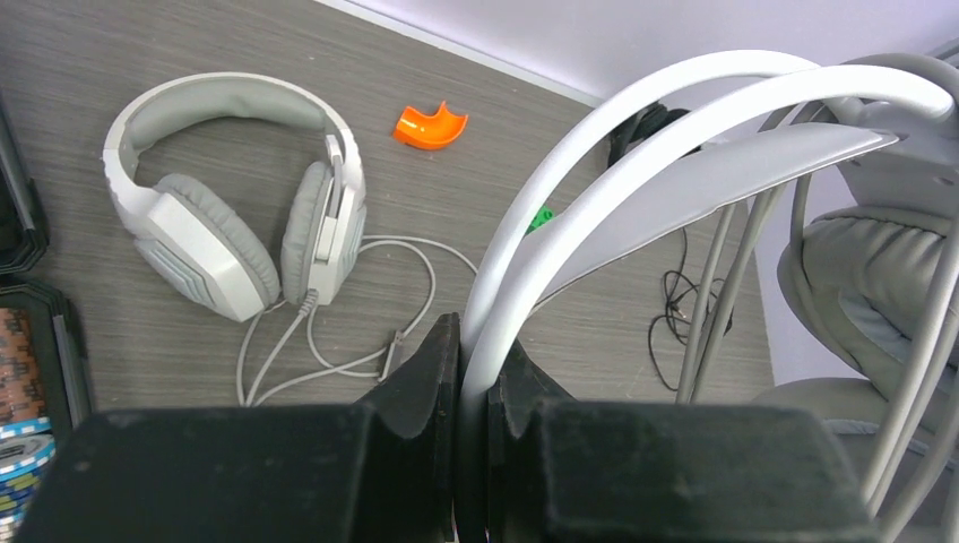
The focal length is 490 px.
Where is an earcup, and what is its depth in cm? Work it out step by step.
Location: (205, 204)
Edges: (170, 174), (279, 290)
Apparent size = sqrt((279 - 170)^2 + (290 - 174)^2) = 159 px
True size ≈ 10.6 cm
Distance = focal length * true size / apparent size = 490 * 10.6 / 159 = 32.7 cm
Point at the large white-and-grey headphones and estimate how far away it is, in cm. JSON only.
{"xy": [198, 243], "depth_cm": 31.1}
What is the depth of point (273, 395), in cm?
39.5
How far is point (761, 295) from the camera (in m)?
0.75
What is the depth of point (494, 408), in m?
0.09
